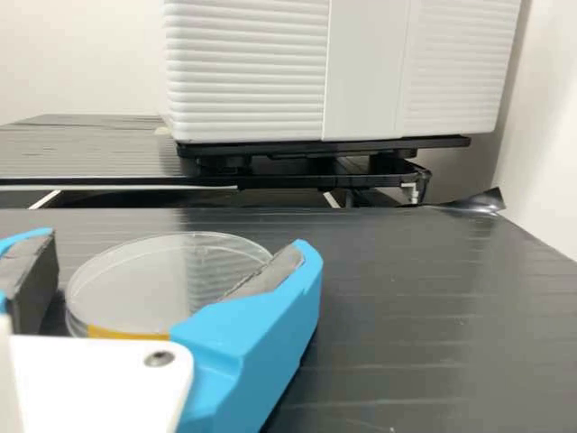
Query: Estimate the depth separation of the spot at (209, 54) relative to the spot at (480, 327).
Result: 14.1 cm
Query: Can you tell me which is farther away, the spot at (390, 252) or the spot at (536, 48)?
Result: the spot at (536, 48)
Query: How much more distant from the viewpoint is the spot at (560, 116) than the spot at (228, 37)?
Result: 5.1 cm
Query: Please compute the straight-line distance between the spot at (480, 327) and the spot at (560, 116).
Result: 28.0 cm
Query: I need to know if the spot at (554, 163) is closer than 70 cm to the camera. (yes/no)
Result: yes
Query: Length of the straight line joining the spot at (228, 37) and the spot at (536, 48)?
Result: 27.1 cm
